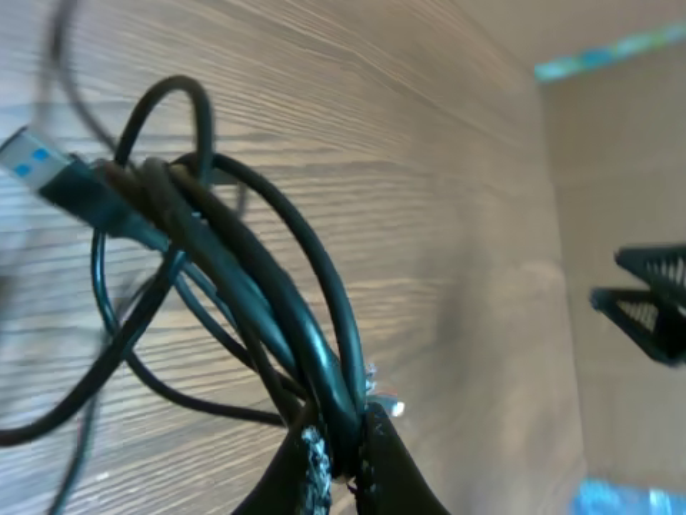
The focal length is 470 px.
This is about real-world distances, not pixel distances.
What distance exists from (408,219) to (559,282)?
53.7cm

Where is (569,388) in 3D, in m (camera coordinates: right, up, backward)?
(0.435, -0.251, -0.878)

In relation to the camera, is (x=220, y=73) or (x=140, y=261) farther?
(x=220, y=73)

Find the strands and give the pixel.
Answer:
(252,286)

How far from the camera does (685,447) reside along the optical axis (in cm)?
81.7

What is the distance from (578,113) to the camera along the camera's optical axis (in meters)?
0.91

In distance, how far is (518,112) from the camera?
2.653 ft

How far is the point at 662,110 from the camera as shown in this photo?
2.685ft

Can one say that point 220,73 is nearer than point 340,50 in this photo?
Yes

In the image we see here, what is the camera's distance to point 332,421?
0.267 ft

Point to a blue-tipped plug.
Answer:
(35, 152)

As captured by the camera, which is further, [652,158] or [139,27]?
[652,158]

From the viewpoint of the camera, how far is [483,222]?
64.2cm

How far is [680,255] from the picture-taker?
0.34 metres

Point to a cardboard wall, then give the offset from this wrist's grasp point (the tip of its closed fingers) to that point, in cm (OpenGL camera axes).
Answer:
(668, 158), offset (58.3, 21.2, -71.9)

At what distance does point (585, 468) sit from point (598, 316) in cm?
30.3

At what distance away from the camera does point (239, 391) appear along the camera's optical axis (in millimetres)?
308

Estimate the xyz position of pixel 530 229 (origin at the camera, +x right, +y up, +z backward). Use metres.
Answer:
(0.325, 0.048, -0.796)

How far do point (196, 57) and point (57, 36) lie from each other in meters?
0.09

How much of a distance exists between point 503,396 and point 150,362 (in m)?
0.52
